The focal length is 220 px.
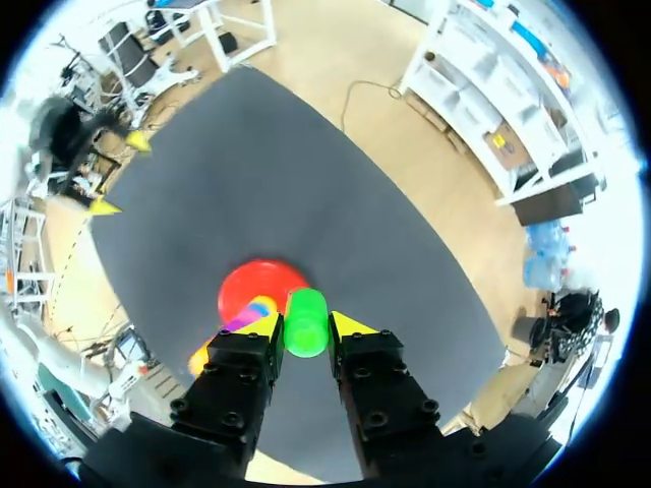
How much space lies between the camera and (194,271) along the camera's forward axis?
0.382m

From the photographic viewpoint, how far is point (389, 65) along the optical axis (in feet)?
4.059

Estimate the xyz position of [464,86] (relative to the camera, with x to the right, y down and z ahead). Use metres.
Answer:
(0.937, -0.938, 0.831)

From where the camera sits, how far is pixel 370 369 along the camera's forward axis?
0.069m

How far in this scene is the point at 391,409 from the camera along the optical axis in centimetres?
4.7

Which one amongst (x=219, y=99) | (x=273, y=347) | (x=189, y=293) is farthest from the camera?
(x=219, y=99)

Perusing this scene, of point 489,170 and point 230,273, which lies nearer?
point 230,273

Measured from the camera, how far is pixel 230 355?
0.072 m

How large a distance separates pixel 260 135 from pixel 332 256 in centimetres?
28.8

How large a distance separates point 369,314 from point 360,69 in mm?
1673

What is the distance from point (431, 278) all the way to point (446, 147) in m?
1.230

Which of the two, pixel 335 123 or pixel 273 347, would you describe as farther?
pixel 335 123

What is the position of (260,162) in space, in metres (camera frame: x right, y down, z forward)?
(-0.104, -0.151, 0.402)

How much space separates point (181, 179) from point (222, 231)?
0.531ft

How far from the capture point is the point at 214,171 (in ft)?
1.309

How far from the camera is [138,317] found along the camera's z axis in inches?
14.50

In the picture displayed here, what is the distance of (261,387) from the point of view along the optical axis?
0.061 m

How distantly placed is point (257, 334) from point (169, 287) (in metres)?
0.411

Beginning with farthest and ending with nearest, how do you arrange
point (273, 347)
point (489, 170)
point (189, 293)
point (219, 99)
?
1. point (489, 170)
2. point (219, 99)
3. point (189, 293)
4. point (273, 347)

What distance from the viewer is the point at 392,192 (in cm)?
40.2

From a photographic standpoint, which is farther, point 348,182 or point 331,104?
point 331,104

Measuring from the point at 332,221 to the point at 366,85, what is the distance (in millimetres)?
1374

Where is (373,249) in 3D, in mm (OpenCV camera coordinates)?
(113, 22, 393)
